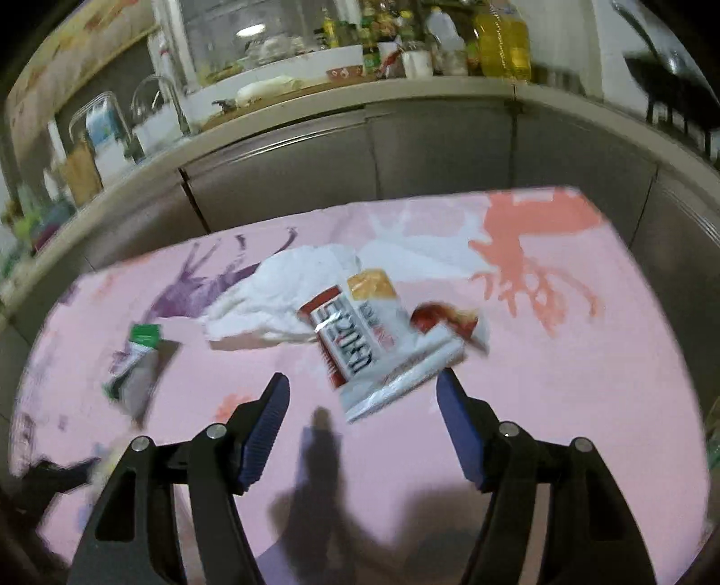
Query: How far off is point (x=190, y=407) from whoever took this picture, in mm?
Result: Roughly 160 millimeters
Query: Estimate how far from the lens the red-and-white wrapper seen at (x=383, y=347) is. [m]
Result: Roughly 0.141 meters
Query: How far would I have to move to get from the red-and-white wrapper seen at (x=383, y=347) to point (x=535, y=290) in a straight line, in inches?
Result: Roughly 4.8 inches
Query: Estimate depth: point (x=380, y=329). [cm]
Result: Roughly 14.4 centimeters
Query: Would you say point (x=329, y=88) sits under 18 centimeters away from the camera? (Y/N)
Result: N
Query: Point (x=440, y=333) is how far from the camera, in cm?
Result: Roughly 14.3 centimeters
